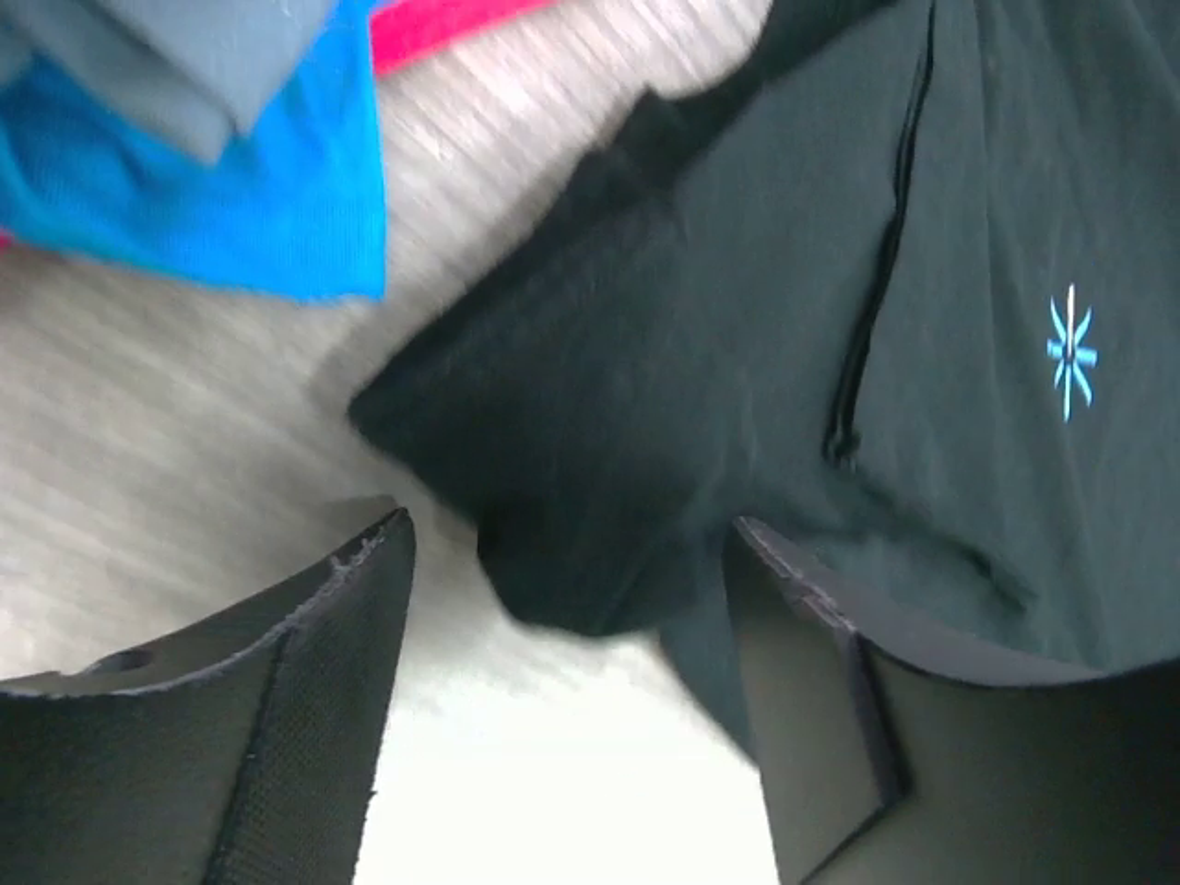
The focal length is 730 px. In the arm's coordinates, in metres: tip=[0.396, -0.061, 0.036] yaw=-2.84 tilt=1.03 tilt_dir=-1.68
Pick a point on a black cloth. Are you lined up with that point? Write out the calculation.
Black cloth: pixel (771, 314)
Where the gripper would land, going straight down: (531, 528)
Error right in the picture ≈ 0.071 m
Error up in the picture ≈ 0.056 m
Picture right, in the arm's axes = (cos(yaw), sin(yaw)) = (cos(-2.84), sin(-2.84)) = (-0.955, -0.297)
Picture up, in the arm's axes = (-sin(yaw), cos(yaw)) = (0.297, -0.955)
Move = error right × picture right + error up × picture up = 0.071 × (-0.955, -0.297) + 0.056 × (0.297, -0.955) = (-0.051, -0.075) m
New position = tip + move = (0.396, -0.061) + (-0.051, -0.075) = (0.345, -0.136) m
Distance to move = √((-0.051)² + (-0.075)²) = 0.091 m
Lined up (within 0.02 m)? 0.091 ≥ 0.02, so no
